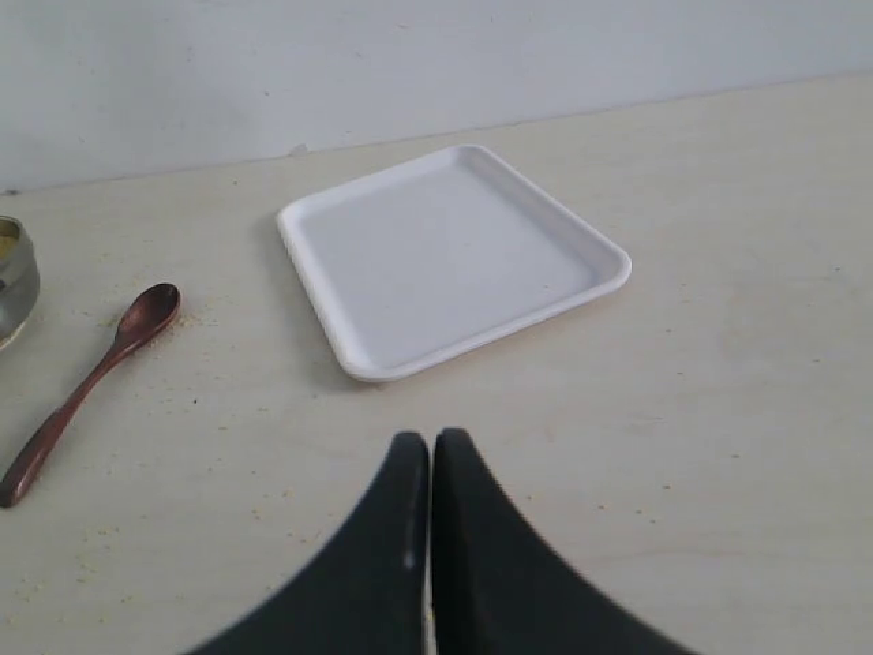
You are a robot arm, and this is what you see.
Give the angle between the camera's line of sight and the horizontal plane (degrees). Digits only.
38
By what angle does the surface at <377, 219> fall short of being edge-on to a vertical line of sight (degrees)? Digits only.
89
